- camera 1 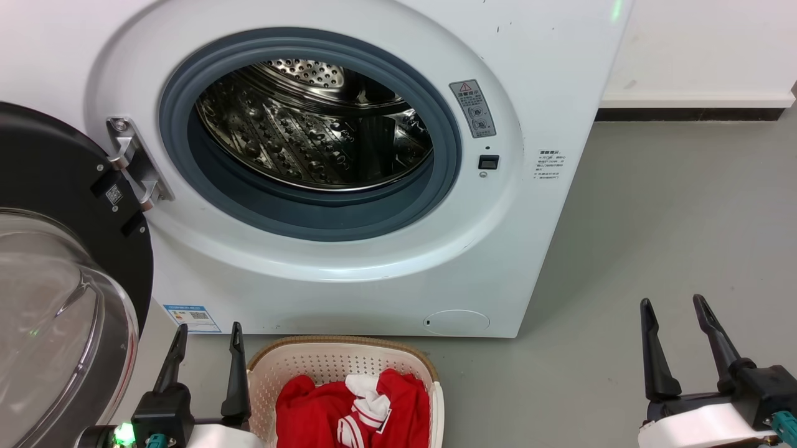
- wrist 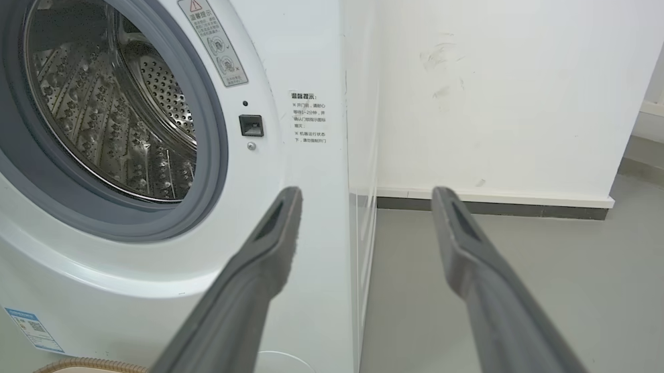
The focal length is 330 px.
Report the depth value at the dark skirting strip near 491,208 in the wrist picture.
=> 99.1 cm.
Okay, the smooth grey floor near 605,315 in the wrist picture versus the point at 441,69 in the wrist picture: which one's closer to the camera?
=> The smooth grey floor near 605,315 in the wrist picture.
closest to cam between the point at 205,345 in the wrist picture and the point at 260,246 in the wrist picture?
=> The point at 205,345 in the wrist picture.
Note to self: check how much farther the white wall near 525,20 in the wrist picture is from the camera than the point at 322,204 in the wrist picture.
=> 38.8 cm.
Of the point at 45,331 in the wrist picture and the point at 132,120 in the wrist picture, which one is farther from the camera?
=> The point at 132,120 in the wrist picture.
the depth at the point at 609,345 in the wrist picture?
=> 59.1 cm.
